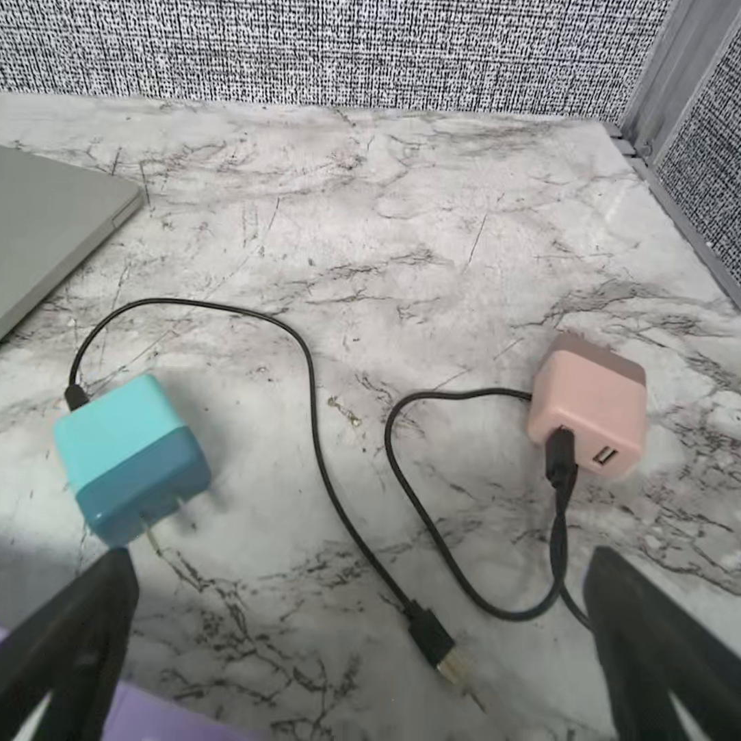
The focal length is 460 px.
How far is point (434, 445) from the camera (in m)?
0.209
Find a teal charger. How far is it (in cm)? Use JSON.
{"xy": [126, 445], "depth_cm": 16.6}
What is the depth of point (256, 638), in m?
0.157
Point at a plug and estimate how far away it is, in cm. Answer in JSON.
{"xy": [592, 394], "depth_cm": 19.3}
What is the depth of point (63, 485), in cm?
18.6
